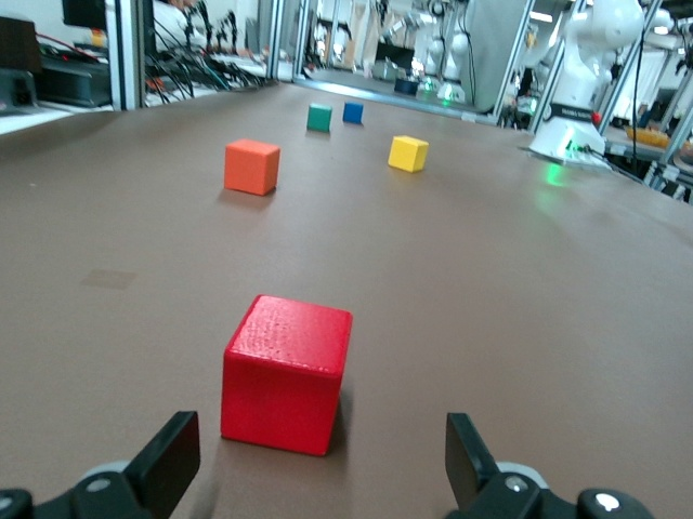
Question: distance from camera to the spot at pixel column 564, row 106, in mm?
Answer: 1156 millimetres.

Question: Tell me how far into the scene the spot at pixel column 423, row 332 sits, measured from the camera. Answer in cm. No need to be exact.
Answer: 29 centimetres.

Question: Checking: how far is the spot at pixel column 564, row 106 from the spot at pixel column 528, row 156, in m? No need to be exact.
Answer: 0.16 metres.

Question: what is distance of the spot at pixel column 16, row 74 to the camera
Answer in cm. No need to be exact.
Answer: 61 centimetres.

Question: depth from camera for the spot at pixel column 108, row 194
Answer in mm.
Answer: 402 millimetres.

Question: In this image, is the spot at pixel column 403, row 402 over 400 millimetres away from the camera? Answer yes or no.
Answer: No.

